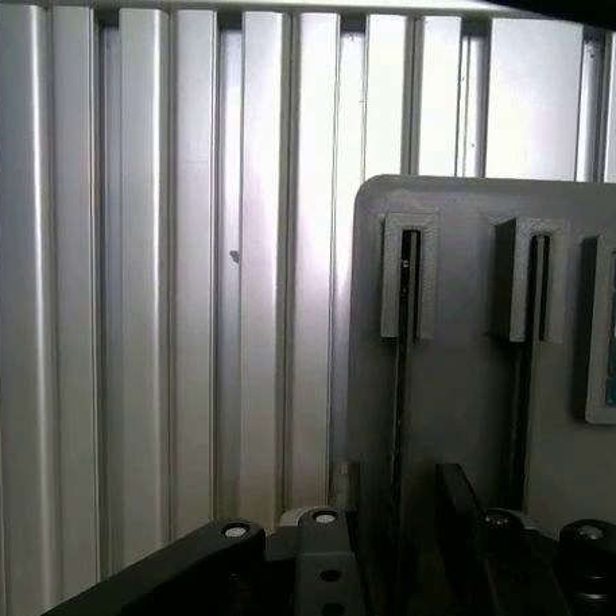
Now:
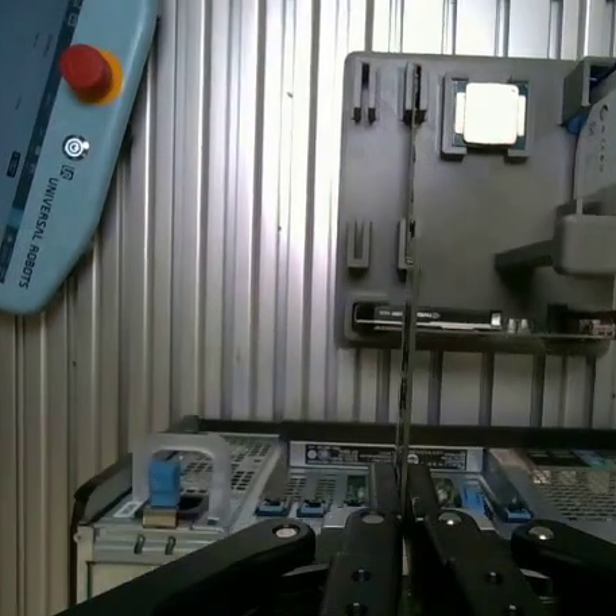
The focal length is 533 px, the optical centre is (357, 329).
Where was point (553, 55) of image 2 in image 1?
out of view
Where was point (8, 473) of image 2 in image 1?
out of view
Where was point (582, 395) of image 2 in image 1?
out of view
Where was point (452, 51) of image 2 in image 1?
[597, 171]
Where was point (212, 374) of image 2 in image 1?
out of view
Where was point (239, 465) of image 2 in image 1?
out of view
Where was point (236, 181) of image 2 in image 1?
[122, 452]
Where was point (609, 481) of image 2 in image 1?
out of view
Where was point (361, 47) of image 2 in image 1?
[394, 161]
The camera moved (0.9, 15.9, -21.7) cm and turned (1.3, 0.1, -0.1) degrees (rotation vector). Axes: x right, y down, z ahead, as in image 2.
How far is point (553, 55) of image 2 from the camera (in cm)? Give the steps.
Same point in image 1: out of view, so can't triangulate
Estimated depth ≈ 39.3 cm
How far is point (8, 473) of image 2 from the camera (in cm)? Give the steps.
Same point in image 1: out of view, so can't triangulate
Estimated depth ≈ 41.2 cm
